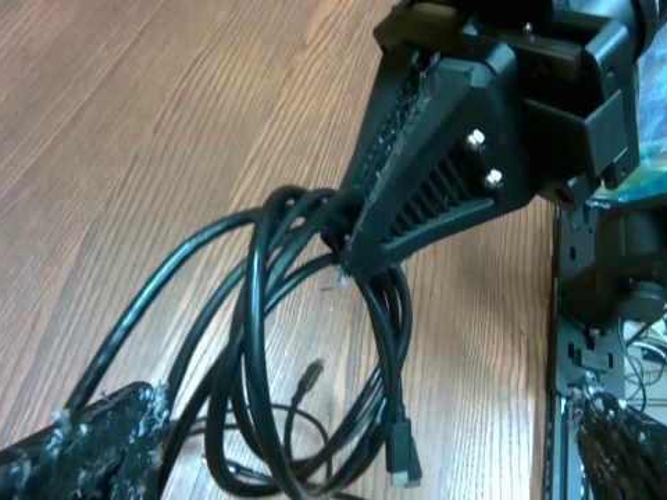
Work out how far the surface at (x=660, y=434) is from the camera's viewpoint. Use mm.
Roughly 68 mm from the viewpoint.
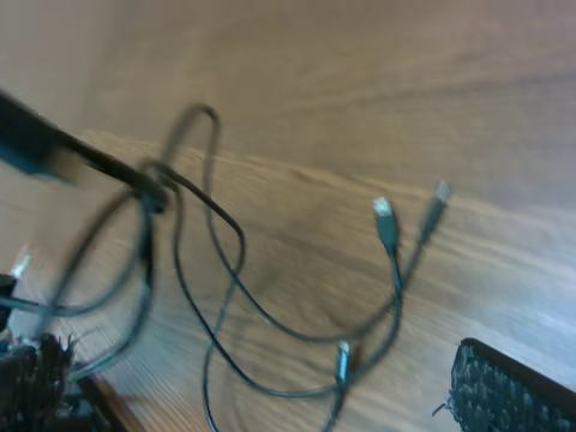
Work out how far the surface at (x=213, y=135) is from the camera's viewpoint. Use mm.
Roughly 539 mm from the viewpoint.
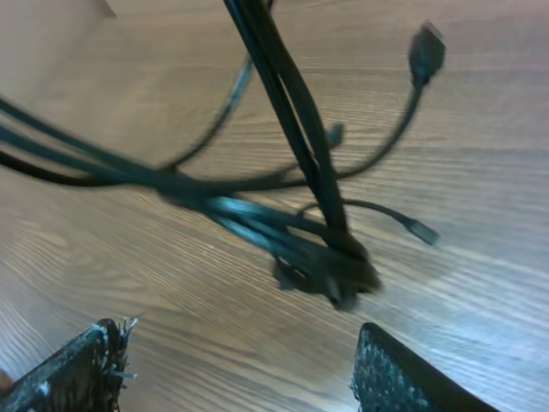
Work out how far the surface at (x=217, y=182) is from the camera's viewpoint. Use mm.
Roughly 496 mm from the viewpoint.
